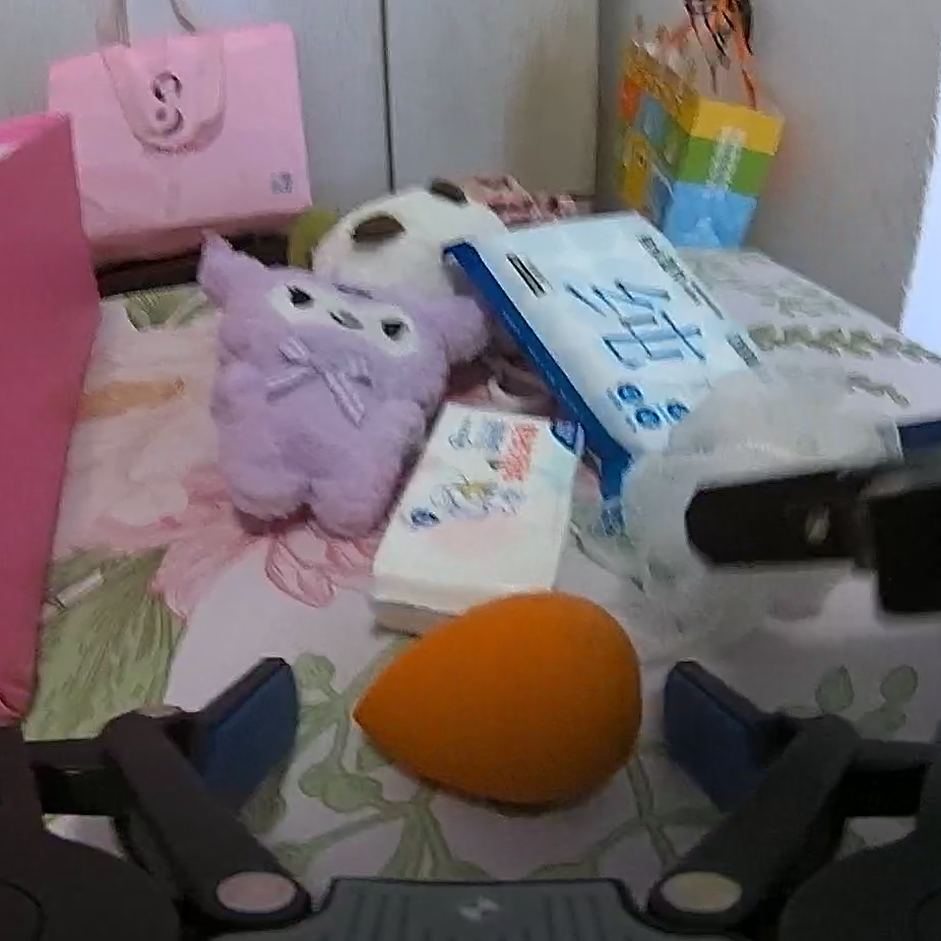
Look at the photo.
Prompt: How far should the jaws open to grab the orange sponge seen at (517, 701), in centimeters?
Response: 5.2 cm wide.

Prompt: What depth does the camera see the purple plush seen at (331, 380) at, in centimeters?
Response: 21.1 cm or so.

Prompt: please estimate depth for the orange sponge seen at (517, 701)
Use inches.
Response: The depth is 5.0 in.

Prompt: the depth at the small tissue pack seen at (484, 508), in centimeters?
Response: 18.8 cm or so.

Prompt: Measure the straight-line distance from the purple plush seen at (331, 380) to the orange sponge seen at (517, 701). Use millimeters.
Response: Estimated: 118 mm.

